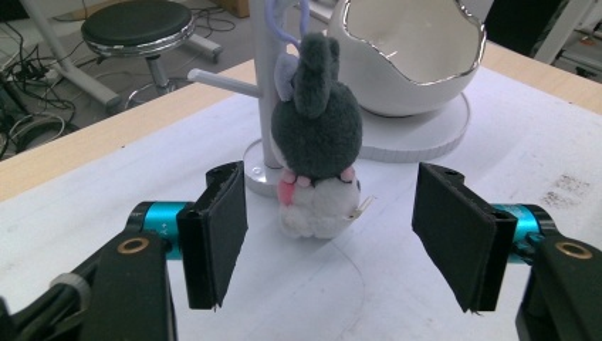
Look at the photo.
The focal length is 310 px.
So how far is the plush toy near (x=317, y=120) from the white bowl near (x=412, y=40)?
20.5 centimeters
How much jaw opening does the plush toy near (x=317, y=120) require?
5.2 centimeters
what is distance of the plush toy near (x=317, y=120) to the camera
16.5 centimeters
